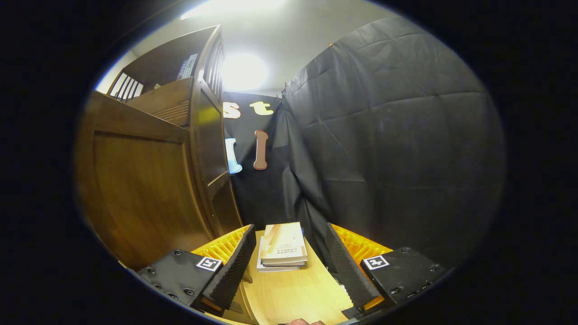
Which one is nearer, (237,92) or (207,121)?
(207,121)

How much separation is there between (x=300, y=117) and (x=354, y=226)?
94.0 centimetres

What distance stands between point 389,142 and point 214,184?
624 mm

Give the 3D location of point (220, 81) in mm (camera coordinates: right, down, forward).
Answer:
(-296, -405, 463)

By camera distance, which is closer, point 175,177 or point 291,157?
point 175,177

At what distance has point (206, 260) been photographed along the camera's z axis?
6.0 cm

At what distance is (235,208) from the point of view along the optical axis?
59.1 cm

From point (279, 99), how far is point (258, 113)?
45.6 cm

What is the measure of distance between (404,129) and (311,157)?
687 mm

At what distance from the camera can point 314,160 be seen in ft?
3.23

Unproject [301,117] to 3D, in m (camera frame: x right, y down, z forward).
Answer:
(0.086, -0.420, 1.057)

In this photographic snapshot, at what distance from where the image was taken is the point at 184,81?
213 millimetres

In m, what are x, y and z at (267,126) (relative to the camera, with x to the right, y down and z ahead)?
(-0.181, -0.355, 1.097)

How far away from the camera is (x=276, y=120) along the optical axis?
1.23 m

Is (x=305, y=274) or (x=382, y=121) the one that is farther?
(x=382, y=121)

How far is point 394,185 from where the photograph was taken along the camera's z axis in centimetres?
46.1

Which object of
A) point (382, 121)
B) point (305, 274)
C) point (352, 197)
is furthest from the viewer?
point (352, 197)

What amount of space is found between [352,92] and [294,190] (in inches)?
34.73

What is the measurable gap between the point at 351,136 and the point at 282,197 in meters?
0.72

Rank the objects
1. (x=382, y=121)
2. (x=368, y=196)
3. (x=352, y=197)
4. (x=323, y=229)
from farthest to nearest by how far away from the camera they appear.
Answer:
1. (x=323, y=229)
2. (x=352, y=197)
3. (x=368, y=196)
4. (x=382, y=121)

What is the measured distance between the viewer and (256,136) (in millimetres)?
966

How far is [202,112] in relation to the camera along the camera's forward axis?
0.30 meters

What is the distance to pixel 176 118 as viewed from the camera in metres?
0.22
